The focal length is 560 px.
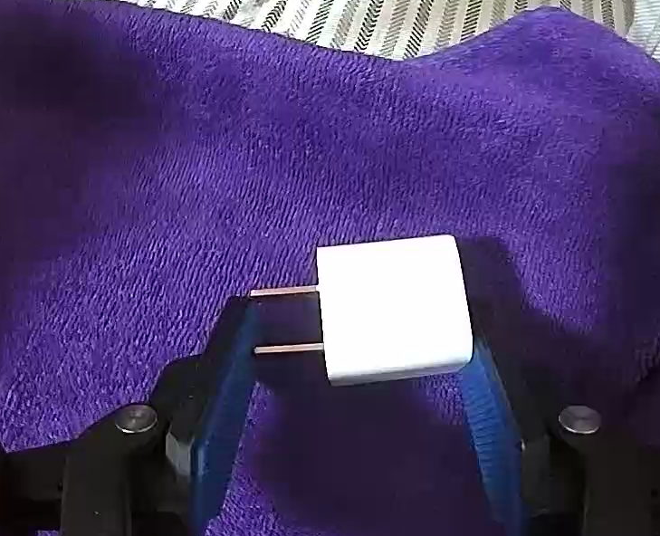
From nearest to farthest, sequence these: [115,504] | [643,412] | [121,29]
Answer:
[115,504], [643,412], [121,29]

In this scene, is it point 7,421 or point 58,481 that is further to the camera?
point 7,421

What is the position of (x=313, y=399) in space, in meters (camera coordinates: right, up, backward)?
(-0.004, -0.030, -0.124)

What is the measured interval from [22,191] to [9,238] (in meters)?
0.015

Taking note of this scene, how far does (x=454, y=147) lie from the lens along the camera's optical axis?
0.376ft

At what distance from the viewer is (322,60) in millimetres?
116

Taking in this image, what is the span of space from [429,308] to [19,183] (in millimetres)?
124

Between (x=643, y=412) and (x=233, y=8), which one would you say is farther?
(x=233, y=8)

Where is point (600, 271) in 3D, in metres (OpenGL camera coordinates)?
(0.059, -0.002, -0.112)

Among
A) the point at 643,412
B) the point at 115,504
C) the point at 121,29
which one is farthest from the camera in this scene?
the point at 121,29

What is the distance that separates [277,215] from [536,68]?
0.071 metres

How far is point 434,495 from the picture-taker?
0.381 ft

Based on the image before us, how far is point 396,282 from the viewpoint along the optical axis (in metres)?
0.106

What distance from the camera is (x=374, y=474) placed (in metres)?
0.119

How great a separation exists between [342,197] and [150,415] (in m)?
0.071

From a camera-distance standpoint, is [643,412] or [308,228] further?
[308,228]

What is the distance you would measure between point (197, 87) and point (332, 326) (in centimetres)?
6.8

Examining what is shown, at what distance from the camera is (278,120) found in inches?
4.95

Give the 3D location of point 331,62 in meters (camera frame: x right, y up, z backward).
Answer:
(0.000, 0.045, -0.116)

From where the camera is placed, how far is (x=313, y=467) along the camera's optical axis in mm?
120

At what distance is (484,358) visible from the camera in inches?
3.79

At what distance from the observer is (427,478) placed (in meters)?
0.117

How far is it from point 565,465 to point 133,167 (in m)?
0.126
